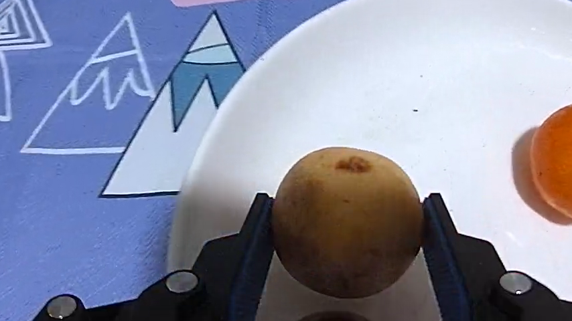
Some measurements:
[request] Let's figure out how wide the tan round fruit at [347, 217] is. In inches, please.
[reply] 1.6 in
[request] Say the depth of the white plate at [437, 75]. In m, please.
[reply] 0.186 m
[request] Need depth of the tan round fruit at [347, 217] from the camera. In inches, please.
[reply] 3.9 in
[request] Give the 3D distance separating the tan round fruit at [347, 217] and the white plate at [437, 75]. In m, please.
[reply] 0.105 m
